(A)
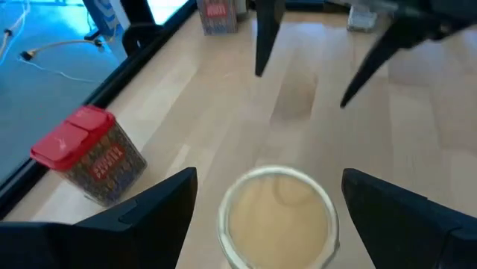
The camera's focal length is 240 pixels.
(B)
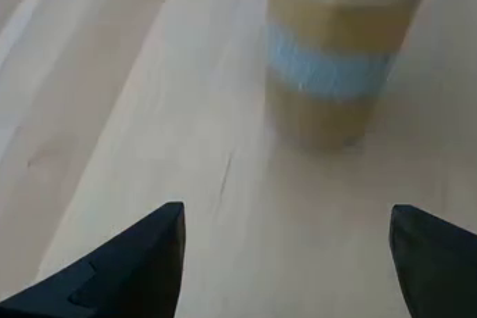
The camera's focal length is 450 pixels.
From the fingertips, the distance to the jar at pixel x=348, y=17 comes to 0.089 m.
